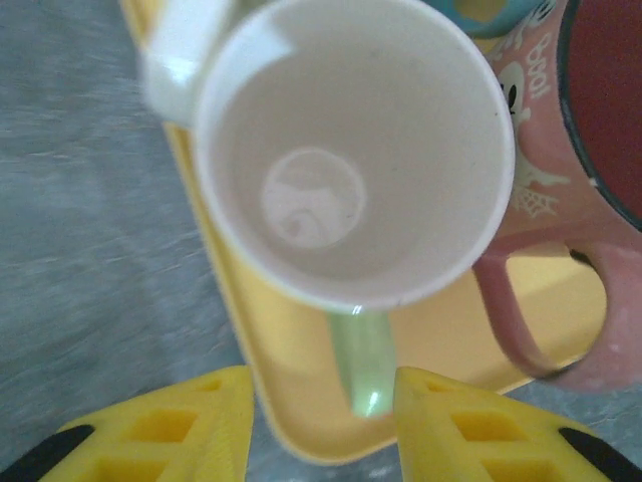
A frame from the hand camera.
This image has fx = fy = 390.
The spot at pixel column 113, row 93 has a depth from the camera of 19.0 centimetres.
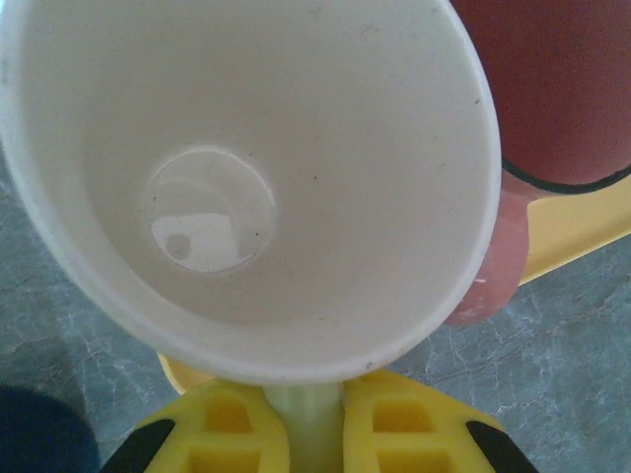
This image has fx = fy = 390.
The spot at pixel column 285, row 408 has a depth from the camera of 6.7 centimetres.
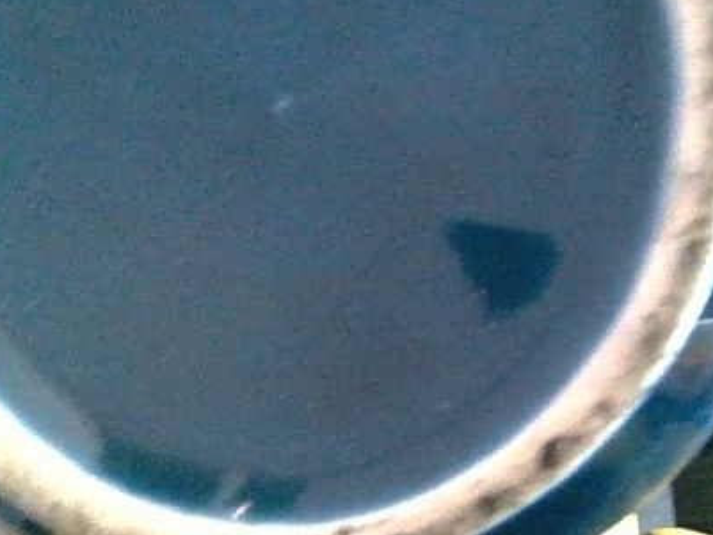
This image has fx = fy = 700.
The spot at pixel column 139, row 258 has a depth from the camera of 6.9 centimetres.
